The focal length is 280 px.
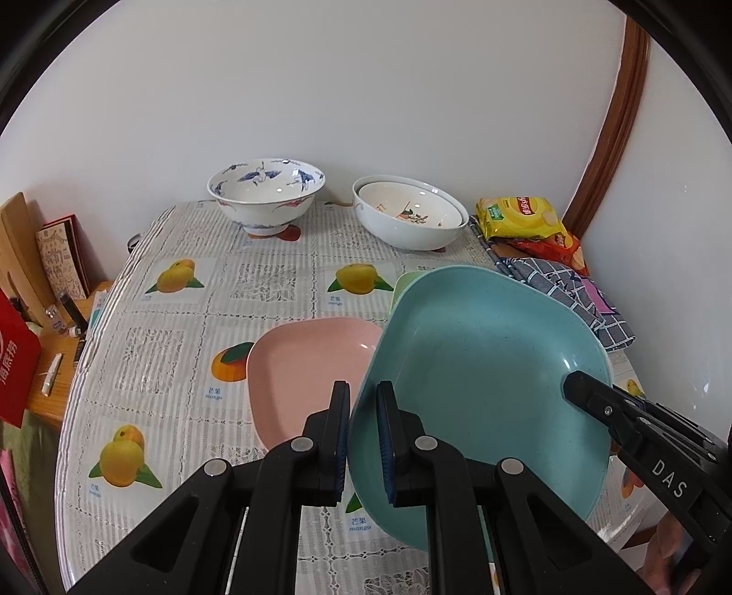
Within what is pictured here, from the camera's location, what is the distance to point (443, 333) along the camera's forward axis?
15.7 cm

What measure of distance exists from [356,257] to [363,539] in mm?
348

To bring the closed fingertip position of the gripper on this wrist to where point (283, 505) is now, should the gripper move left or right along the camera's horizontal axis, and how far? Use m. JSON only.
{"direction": "left", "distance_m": 0.018}

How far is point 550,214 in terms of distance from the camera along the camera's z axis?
44.0cm

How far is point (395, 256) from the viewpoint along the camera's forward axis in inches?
16.52

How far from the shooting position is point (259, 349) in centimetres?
24.8

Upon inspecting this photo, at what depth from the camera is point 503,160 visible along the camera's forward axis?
0.489m

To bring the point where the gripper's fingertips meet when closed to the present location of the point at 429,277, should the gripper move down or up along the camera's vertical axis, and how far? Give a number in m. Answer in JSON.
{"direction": "up", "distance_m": 0.057}

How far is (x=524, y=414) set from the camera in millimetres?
136

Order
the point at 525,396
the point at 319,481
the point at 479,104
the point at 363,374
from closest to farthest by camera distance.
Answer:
the point at 319,481 → the point at 525,396 → the point at 363,374 → the point at 479,104

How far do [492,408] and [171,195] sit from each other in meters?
0.612

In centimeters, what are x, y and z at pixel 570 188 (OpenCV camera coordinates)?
(56.4, -34.9, 54.2)

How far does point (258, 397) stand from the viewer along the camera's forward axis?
225 millimetres

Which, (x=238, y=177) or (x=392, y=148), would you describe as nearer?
(x=238, y=177)

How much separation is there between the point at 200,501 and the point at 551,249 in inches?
25.06

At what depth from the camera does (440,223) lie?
0.474 m

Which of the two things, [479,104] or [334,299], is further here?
[479,104]

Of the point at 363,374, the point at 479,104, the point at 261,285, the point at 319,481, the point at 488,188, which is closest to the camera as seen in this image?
the point at 319,481

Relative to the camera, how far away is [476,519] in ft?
0.158

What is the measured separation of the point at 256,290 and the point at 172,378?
0.146 m

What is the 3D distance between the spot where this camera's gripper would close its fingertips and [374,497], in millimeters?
50

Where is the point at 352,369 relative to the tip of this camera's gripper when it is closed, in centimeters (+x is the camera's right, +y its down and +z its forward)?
(-0.8, 1.5, 14.0)

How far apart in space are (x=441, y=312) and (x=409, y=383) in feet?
0.151

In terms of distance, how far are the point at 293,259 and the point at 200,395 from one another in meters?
0.221

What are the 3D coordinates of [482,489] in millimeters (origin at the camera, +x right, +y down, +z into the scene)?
(35, 49, 64)

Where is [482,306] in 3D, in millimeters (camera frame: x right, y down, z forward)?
(73, -7, 159)

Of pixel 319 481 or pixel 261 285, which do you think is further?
pixel 261 285
